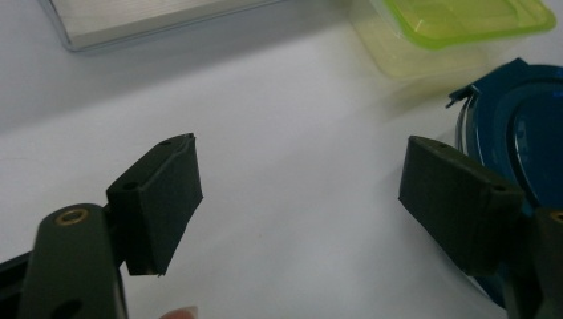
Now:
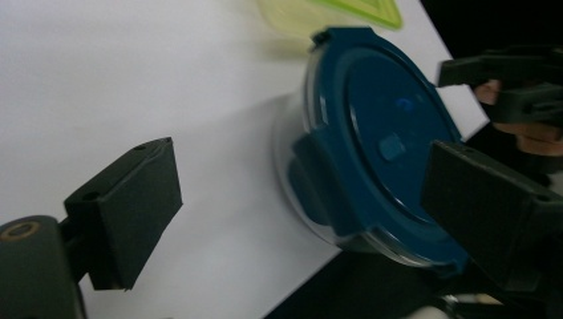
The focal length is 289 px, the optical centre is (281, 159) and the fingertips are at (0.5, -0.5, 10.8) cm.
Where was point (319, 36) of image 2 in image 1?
[458, 92]
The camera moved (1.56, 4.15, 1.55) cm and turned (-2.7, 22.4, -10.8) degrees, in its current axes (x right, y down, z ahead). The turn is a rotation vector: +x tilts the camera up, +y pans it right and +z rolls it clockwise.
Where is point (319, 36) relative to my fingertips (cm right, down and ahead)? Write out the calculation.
Same point in image 1: (458, 92)
Lens distortion: small
With the camera's turn undone = (458, 92) rotated by (2.7, -22.4, 10.8) degrees = (337, 108)
Parallax in y = 108 − 36 = 72 px
Pixels from centre = 108 − 159 = -51 px
Depth = (focal length × move down − pixels from centre × move ahead) / parallax = (289 × 4.15 − (-51) × 1.55) / 72 = (1199.35 − (-79.05)) / 72 = 1278.4 / 72 = 17.8 cm
Right of the camera = (x − centre x) × depth / focal length = (319 − 281) × 17.8 / 289 = 2.3 cm
Down from the camera = (y − centre y) × depth / focal length = (36 − 159) × 17.8 / 289 = -7.6 cm
From the fingertips = (right, down, depth) − fingertips = (2.3, -7.6, 17.8) − (0.5, -0.5, 10.8) = (1.8, -7.1, 7.0) cm
Would closing now pinch that exact spot? no
